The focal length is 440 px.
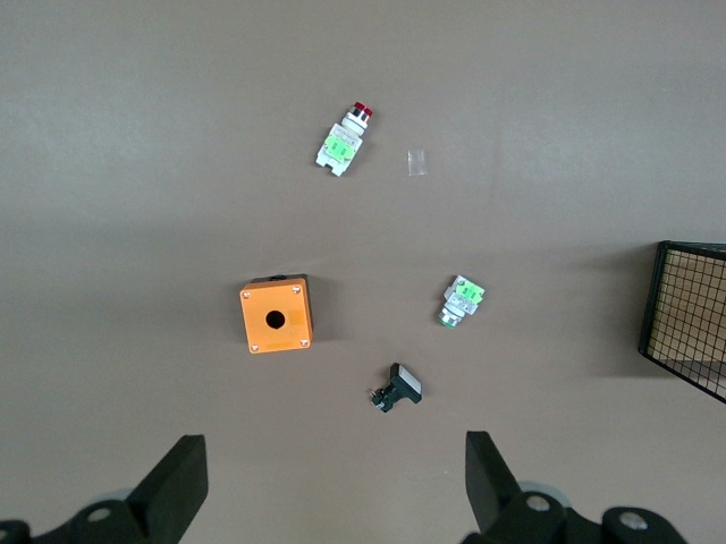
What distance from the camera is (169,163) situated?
523 mm

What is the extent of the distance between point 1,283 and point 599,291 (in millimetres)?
767

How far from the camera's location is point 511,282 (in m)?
0.573

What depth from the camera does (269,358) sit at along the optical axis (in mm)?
582

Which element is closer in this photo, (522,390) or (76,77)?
(76,77)

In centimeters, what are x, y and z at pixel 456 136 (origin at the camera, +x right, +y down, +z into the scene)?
(10.9, -17.0, 53.1)

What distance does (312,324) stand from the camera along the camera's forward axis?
1.882 ft

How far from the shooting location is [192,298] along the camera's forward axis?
22.02 inches

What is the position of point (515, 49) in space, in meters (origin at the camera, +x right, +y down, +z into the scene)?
(0.175, -0.267, 0.512)

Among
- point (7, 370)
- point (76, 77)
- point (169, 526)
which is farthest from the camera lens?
point (7, 370)

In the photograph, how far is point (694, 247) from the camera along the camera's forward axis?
52.0cm

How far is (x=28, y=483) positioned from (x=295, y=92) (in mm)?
641

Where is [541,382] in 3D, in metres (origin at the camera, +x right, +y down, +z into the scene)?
(0.242, 0.146, 0.606)

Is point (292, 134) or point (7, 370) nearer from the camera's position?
point (292, 134)

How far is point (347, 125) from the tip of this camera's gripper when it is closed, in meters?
0.413

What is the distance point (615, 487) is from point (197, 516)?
0.616 meters

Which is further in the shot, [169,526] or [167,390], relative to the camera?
[167,390]

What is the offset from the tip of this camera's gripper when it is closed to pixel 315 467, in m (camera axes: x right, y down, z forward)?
(-0.062, 0.208, 0.456)

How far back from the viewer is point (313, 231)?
54.8 centimetres

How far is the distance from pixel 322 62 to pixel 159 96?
0.636ft

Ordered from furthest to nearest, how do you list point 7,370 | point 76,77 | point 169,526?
1. point 7,370
2. point 76,77
3. point 169,526

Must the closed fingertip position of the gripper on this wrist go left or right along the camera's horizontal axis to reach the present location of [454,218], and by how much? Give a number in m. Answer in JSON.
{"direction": "right", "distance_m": 0.120}

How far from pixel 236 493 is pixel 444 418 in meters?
0.315

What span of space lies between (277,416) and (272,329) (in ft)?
0.532

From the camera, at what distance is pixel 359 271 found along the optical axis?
0.561 m

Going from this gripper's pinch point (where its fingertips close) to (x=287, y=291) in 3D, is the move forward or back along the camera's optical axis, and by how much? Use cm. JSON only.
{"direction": "forward", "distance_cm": 33.4}

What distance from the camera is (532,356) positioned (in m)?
0.597
